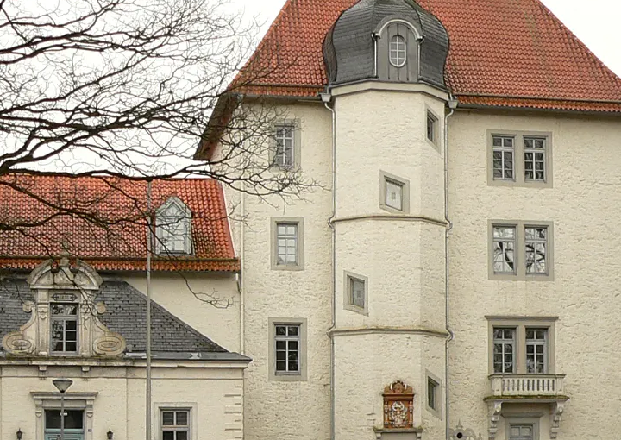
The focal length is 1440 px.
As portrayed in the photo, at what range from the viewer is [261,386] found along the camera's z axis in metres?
39.8

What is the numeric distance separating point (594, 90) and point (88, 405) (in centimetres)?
1776

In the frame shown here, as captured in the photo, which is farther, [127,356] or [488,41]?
[488,41]

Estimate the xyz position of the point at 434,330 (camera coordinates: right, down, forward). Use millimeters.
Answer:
(3392, 3011, 39152)

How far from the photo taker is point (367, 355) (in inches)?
1522

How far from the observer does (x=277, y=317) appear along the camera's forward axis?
4018cm

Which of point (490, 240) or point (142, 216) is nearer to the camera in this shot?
point (142, 216)

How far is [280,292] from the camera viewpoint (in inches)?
1586

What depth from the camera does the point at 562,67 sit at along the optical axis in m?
43.5

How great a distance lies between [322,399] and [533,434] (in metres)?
6.32

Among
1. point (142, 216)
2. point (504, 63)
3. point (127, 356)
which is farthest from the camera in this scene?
point (504, 63)

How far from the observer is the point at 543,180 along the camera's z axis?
4206 centimetres

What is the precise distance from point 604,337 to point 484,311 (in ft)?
12.2

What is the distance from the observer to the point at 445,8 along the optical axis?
4466 centimetres

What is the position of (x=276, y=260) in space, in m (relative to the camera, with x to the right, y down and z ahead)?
(-0.96, 1.13, 40.46)

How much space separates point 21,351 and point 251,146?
63.8 ft

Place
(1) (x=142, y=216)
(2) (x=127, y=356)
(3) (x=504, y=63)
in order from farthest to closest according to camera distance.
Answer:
(3) (x=504, y=63) → (2) (x=127, y=356) → (1) (x=142, y=216)

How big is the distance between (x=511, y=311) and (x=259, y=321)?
24.0 ft

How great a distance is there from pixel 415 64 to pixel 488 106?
3102 millimetres

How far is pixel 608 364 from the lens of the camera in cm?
4150

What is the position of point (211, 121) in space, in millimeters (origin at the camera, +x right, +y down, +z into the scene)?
(-1192, -1191, 17563)

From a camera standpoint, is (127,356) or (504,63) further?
(504,63)

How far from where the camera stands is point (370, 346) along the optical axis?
38677mm
